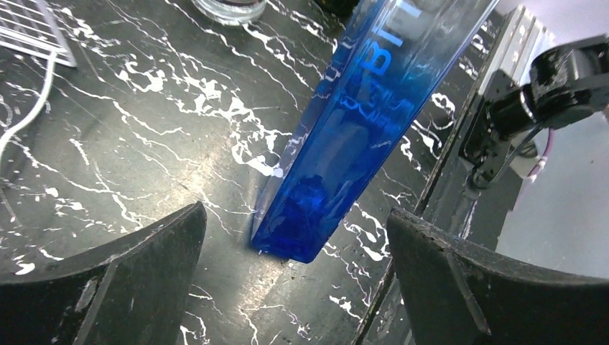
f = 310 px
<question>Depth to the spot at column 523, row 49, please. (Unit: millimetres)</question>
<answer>~560 millimetres.</answer>
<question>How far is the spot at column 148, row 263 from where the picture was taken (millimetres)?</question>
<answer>~94 millimetres.</answer>
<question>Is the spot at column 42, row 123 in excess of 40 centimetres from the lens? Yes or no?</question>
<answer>No.</answer>
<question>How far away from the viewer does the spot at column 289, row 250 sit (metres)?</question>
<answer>~0.266 metres.</answer>
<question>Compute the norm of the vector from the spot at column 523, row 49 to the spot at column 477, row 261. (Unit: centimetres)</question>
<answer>~64.9 centimetres.</answer>
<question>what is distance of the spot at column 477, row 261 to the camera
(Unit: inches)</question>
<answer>~3.3 inches.</answer>
